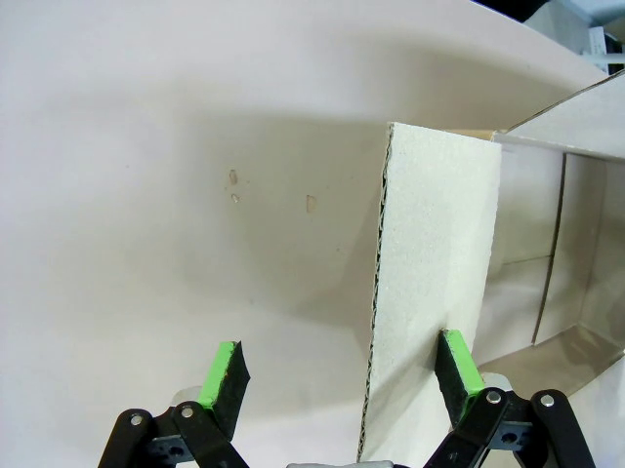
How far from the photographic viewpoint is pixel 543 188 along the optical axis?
32.2 centimetres

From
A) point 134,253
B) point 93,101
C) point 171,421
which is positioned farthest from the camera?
point 134,253

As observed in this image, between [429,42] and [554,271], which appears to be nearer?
[429,42]

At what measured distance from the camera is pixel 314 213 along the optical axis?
0.848ft

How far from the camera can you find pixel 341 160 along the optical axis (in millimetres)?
254

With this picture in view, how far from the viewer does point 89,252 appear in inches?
8.51

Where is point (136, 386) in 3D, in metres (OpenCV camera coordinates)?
(-0.146, 0.122, 0.251)

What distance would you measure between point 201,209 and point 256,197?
0.127ft

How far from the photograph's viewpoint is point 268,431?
0.30 meters

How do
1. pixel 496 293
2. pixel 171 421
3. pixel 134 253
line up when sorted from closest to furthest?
pixel 171 421 < pixel 134 253 < pixel 496 293

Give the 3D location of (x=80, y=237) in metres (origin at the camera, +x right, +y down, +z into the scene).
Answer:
(-0.163, -0.001, 0.212)

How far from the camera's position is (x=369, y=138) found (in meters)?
0.26

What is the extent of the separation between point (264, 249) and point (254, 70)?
126 mm

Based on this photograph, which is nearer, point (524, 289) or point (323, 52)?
point (323, 52)

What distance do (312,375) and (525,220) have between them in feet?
0.87

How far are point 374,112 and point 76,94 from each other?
21.5 cm

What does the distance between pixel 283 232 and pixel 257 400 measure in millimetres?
152

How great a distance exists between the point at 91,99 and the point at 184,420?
210 mm

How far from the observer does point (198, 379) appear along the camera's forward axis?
26.6 centimetres

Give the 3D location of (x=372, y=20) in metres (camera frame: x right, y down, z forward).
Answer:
(0.046, -0.167, 0.232)

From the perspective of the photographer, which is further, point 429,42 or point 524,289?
point 524,289

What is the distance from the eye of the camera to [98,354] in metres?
0.23

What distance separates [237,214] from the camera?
0.795 feet
